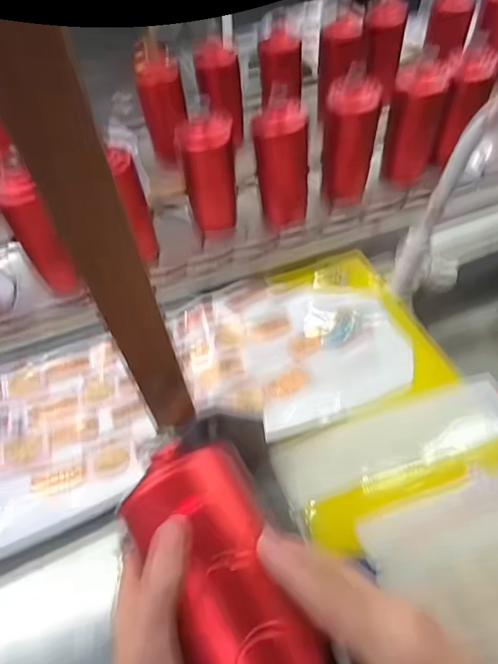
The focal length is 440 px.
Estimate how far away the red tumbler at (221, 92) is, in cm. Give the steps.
Endpoints: (220, 40), (235, 146)
Real size ≈ 21.0 cm
Size in pixels = sqrt((235 - 220)^2 + (146 - 40)^2) = 107 px
Depth = focal length * real size / size in pixels = 440 * 21.0 / 107 = 86.4 cm
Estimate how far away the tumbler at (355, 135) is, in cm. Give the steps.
Endpoints: (357, 63), (343, 205)
Real size ≈ 23.1 cm
Size in pixels = sqrt((357 - 343)^2 + (205 - 63)^2) = 143 px
Depth = focal length * real size / size in pixels = 440 * 23.1 / 143 = 71.1 cm
